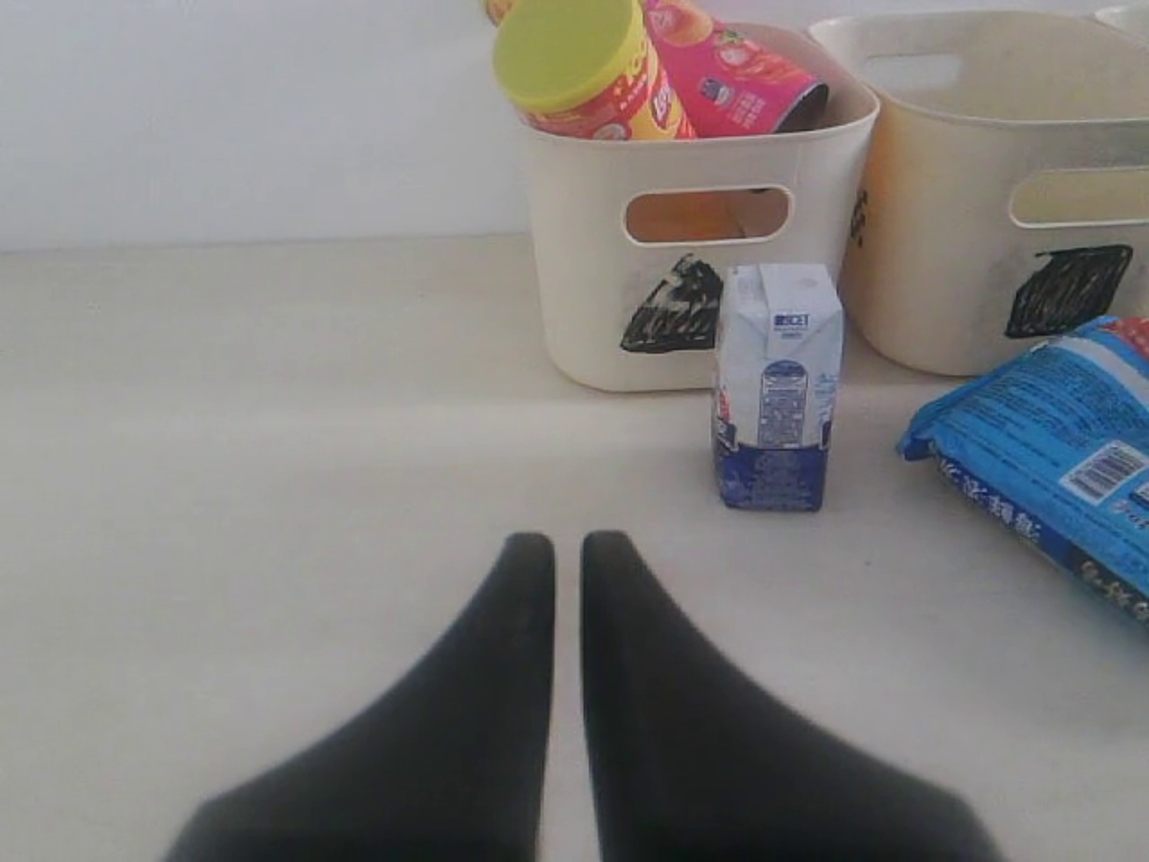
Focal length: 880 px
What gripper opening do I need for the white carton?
Approx. 4.9 centimeters
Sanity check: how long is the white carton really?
Approx. 10.9 centimeters
